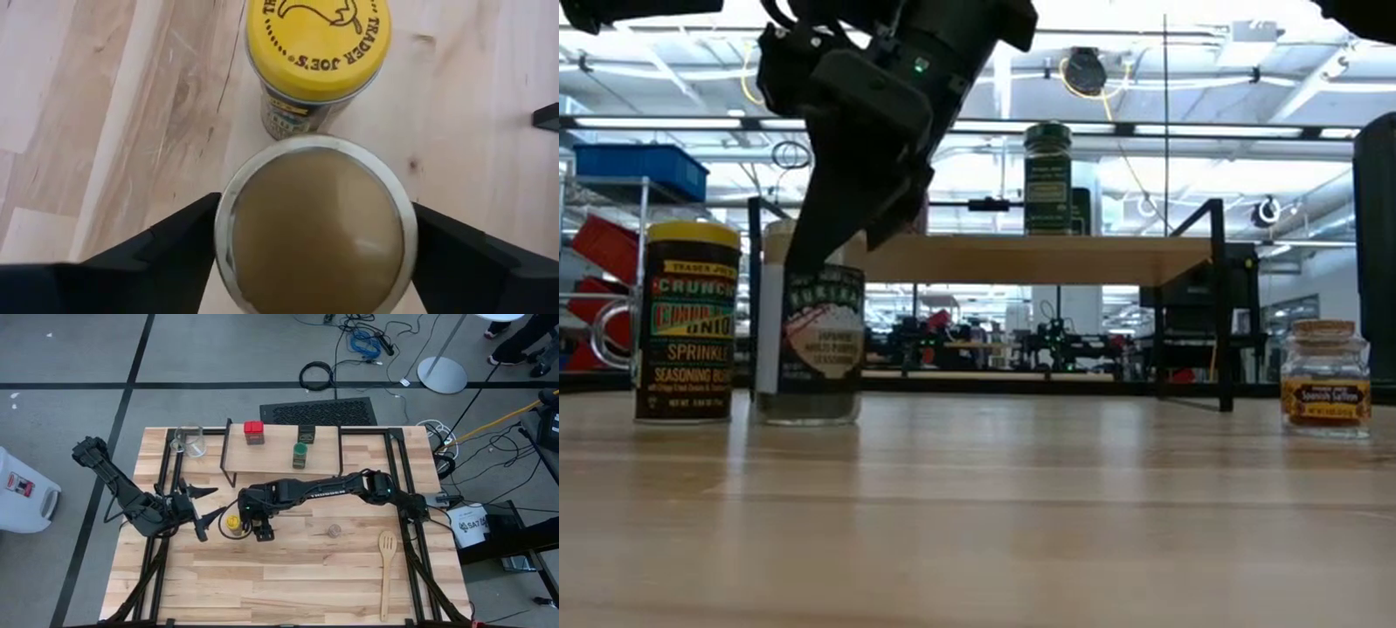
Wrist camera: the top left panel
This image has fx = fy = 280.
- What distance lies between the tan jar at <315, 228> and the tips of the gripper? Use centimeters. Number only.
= 3
